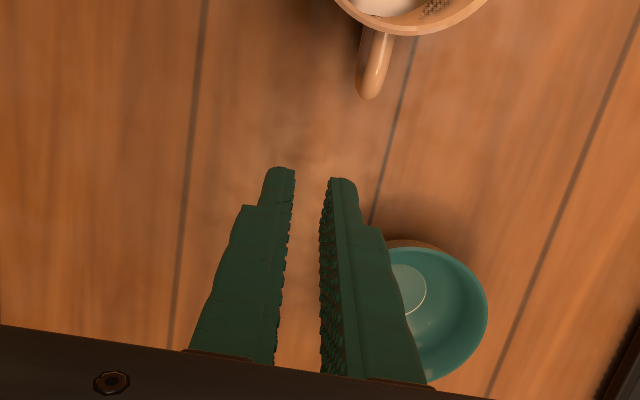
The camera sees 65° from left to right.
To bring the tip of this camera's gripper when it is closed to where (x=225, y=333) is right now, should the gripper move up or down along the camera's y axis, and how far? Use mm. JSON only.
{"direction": "down", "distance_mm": 27}

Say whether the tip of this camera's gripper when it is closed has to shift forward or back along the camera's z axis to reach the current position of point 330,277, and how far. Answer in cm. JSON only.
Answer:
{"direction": "back", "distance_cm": 6.8}

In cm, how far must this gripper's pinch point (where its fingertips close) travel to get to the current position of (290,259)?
16.3

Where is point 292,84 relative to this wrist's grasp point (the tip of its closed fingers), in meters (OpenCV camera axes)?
(-0.012, -0.073, 0.111)

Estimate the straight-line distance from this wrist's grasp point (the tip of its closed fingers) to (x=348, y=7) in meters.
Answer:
0.085

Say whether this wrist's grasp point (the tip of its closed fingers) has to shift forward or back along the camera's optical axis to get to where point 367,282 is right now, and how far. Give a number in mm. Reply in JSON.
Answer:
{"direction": "back", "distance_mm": 81}

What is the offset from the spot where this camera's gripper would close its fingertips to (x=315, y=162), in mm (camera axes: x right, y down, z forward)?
(2, -25, 130)

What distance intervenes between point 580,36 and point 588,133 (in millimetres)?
63

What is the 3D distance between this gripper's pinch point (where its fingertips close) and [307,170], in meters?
0.133

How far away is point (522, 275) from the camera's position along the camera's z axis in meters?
0.371

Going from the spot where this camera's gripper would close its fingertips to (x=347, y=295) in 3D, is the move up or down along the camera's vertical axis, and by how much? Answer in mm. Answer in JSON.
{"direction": "down", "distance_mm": 23}

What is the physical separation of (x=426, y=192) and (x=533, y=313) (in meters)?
0.134

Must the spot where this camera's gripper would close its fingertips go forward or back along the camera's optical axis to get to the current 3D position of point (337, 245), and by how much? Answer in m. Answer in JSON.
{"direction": "back", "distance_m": 0.062}

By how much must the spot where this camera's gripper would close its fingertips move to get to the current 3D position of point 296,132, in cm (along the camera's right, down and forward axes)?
(-1.0, -4.4, 12.2)

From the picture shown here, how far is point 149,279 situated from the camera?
0.370m

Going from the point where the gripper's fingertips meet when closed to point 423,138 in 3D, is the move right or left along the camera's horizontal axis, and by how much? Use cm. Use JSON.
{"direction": "right", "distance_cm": 7.4}

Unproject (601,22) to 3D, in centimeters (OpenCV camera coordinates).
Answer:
(17.2, -10.9, 30.6)

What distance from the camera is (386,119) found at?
327 millimetres

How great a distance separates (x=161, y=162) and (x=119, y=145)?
2.9cm

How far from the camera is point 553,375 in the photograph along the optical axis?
40.5 cm
